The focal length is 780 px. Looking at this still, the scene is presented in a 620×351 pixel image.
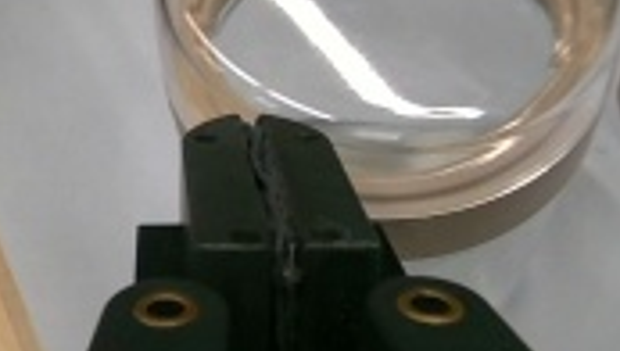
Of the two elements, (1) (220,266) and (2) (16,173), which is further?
(2) (16,173)

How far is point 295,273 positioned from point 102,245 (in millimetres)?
159

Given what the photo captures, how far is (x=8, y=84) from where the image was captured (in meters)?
0.253

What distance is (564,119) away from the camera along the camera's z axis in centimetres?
13.1

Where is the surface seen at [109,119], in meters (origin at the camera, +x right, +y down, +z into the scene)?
(-0.065, -0.018, 0.246)

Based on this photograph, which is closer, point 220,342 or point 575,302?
point 220,342

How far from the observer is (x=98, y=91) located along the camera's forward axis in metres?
0.252

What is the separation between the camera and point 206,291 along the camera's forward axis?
73 mm

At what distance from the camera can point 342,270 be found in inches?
3.08

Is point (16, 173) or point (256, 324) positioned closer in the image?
point (256, 324)

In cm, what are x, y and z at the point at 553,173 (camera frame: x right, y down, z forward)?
(3.8, -0.1, 13.2)

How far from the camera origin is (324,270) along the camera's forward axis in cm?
7.8

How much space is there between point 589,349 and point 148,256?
152 millimetres

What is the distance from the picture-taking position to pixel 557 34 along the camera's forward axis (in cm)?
14.2

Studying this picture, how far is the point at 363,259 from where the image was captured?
79 mm

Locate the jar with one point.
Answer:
(399, 37)

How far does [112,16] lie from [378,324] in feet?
0.728
